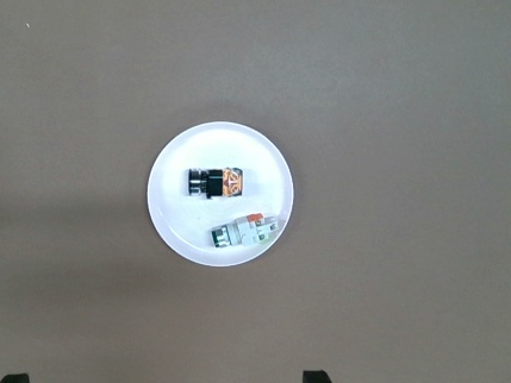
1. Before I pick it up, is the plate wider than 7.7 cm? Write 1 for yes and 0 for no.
1
